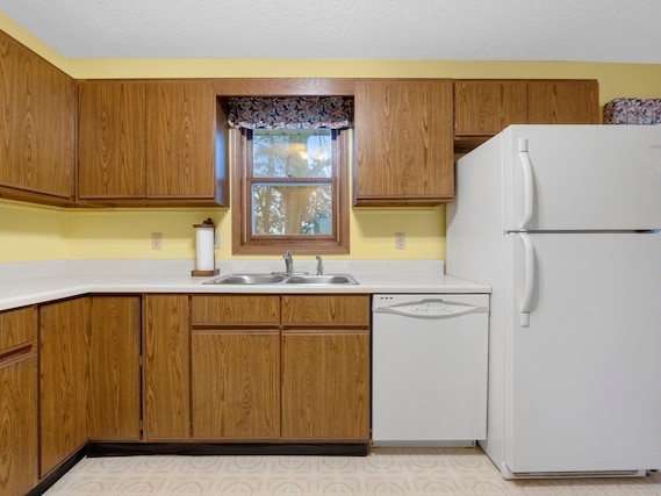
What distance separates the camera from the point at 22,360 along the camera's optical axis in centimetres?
146

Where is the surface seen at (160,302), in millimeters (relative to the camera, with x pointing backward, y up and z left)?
(-1864, -280, 869)

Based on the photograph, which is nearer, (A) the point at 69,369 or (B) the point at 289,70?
(A) the point at 69,369

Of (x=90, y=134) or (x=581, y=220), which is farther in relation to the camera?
(x=90, y=134)

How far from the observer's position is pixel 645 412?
1.67m

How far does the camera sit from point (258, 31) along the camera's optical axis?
214 cm

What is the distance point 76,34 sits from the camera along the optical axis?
84.1 inches

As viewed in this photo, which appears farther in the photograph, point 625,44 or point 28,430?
point 625,44

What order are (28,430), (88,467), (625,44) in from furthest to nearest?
(625,44) → (88,467) → (28,430)

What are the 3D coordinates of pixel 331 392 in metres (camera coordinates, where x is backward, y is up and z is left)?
(-1.88, -0.74, -0.01)

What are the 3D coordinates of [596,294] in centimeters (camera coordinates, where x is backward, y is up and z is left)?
(-166, -21, -119)

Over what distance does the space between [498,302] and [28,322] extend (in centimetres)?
208

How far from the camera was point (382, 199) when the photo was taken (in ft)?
7.20

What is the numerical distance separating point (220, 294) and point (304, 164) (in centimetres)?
117

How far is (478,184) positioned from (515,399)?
3.53ft

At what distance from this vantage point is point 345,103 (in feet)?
7.95

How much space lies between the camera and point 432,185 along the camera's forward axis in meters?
2.18

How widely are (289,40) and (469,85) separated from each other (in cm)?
112

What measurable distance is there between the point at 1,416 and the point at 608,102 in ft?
12.2

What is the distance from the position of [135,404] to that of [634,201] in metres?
2.57

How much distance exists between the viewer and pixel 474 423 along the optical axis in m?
1.89

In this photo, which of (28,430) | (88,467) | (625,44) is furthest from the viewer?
(625,44)

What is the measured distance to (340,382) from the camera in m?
1.88
